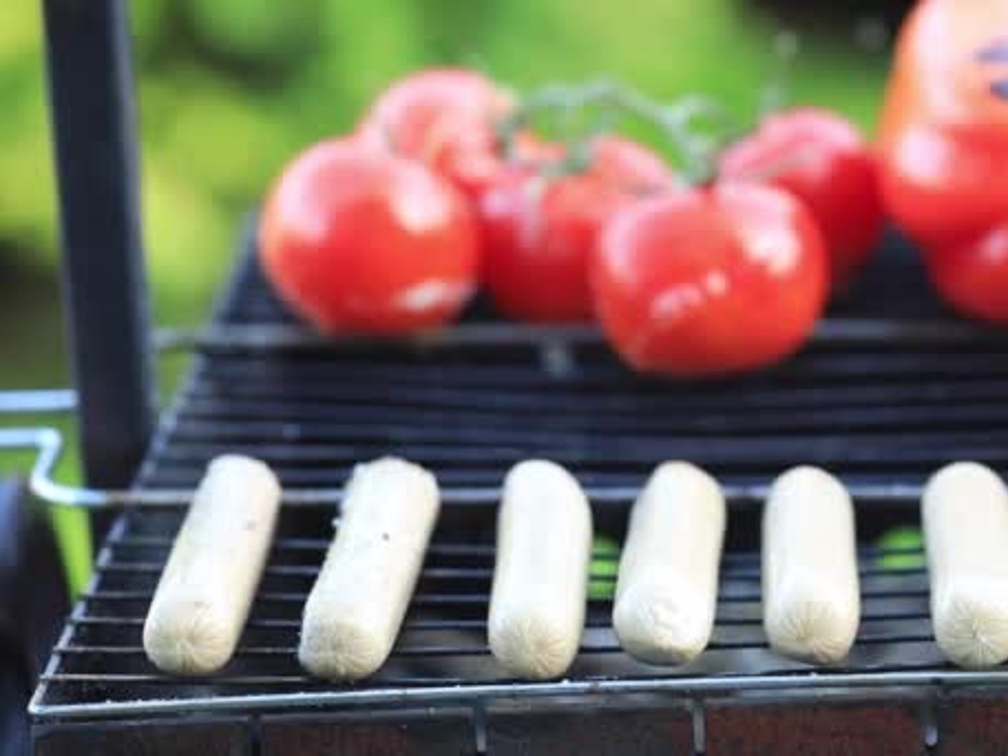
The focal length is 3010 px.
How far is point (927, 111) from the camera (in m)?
1.02
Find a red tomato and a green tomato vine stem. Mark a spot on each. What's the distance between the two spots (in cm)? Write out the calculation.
Red tomato: pixel (710, 279), depth ≈ 99.3 cm
Green tomato vine stem: pixel (622, 105), depth ≈ 104.6 cm
Offset in the image plane ≈ 6.9 cm
Depth offset = 104.6 - 99.3 = 5.3 cm
Total distance = √(offset in the image plane² + depth offset²) = √(6.9² + 5.3²) = 8.7 cm
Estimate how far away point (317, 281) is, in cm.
103.0
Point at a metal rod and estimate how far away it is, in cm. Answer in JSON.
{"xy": [613, 686], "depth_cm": 81.3}
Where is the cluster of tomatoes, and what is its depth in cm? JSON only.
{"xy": [573, 228], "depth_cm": 105.4}
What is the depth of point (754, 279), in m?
0.99
